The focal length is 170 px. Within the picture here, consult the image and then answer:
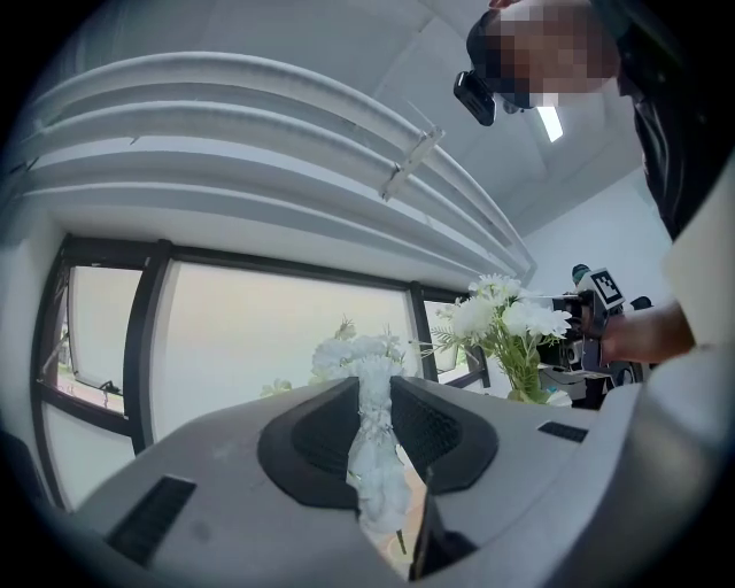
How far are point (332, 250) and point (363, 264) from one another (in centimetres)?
21.7

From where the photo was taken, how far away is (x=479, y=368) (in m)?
1.246

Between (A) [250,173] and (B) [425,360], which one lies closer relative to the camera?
(A) [250,173]

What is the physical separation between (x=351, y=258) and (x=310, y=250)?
228 millimetres

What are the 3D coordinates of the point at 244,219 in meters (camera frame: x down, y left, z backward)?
(-0.306, 0.516, -0.587)

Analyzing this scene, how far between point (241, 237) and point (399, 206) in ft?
2.645

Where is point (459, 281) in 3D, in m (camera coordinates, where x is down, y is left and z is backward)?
(-0.102, -0.750, -1.345)

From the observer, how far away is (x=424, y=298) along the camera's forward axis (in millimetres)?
1267

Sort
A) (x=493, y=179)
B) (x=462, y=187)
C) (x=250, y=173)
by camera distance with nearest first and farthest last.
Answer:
(x=250, y=173)
(x=462, y=187)
(x=493, y=179)

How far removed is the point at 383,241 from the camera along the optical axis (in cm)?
91.9

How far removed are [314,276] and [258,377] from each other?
0.607m

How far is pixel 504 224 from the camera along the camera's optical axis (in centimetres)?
95.1

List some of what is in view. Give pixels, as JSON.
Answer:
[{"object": "pale wrapped stem", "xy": [374, 461]}]

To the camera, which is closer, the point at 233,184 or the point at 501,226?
the point at 233,184

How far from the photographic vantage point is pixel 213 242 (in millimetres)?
655

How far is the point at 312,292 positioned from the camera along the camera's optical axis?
37.93 inches

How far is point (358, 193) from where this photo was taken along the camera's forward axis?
771mm

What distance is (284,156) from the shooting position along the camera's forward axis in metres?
0.585
